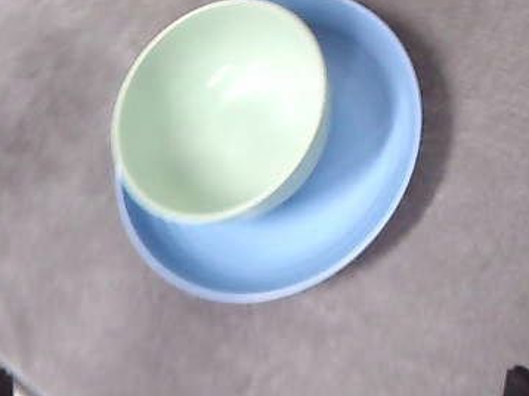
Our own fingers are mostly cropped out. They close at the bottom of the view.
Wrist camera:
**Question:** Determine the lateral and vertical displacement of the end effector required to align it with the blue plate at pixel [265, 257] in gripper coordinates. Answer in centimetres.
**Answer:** 0.3 to the right, 8.6 down

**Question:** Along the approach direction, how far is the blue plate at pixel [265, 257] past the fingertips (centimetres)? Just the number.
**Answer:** 25.8

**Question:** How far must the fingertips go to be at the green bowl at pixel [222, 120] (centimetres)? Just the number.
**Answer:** 32.3

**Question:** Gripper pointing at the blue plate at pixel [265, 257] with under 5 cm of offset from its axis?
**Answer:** nope

